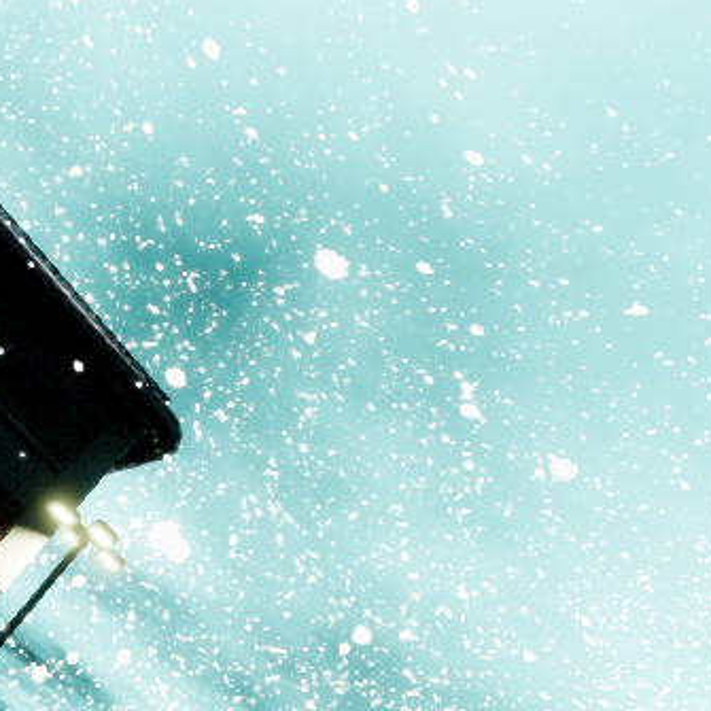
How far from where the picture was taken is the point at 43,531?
16.8 meters

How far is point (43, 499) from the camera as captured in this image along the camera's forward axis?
55.7 feet

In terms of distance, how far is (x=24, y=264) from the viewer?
675 inches

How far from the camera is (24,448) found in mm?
17128
